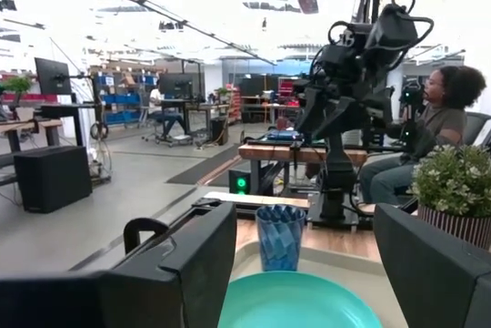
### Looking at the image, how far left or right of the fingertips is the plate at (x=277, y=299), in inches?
I'd say 0.9in to the left.

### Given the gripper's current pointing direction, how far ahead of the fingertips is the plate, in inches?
9.7in or so.

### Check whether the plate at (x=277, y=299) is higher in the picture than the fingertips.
No.

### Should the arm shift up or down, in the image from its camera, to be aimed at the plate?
It's down.

